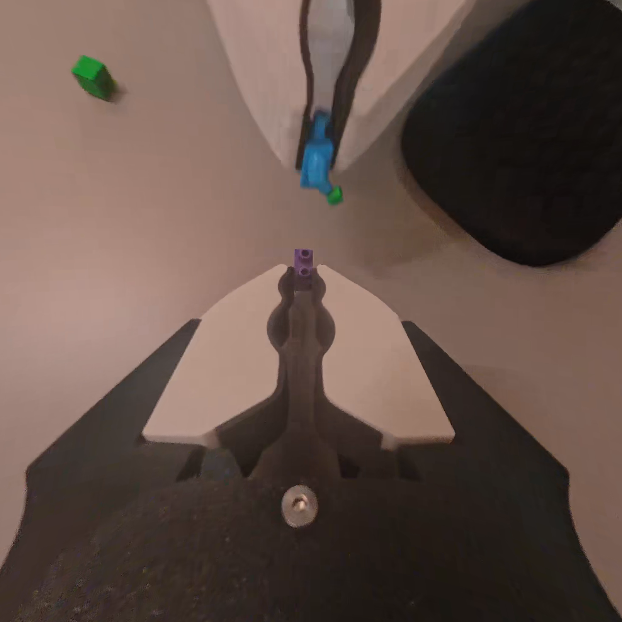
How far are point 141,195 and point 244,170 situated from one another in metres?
0.054

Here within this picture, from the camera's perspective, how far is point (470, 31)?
0.194m

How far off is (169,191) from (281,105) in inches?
4.30

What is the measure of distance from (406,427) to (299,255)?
3.33 inches

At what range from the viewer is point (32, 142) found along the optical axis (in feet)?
0.496

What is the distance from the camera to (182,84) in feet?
0.545

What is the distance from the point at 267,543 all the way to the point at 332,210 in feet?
0.487

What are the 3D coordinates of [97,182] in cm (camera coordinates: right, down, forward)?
(-10.9, -6.6, 15.2)

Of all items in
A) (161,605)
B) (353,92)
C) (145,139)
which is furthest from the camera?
(145,139)

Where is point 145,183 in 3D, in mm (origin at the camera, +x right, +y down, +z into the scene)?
(-86, -67, 155)

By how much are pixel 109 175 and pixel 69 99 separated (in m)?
0.051

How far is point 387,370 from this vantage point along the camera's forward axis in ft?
0.263

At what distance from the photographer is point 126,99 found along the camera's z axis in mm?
161

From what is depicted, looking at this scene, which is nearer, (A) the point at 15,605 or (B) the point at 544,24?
(A) the point at 15,605

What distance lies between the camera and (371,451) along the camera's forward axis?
0.223 feet

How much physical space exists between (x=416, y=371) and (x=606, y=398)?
15.4cm

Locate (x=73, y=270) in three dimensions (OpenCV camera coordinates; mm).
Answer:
(-114, -20, 145)

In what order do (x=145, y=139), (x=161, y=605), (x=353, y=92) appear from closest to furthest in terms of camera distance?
(x=161, y=605) < (x=353, y=92) < (x=145, y=139)

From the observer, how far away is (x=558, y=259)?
6.52 inches

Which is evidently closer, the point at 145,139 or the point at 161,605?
the point at 161,605

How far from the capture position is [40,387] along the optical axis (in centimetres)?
13.6

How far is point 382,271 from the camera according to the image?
163 millimetres

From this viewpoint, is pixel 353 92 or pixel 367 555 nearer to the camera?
pixel 367 555
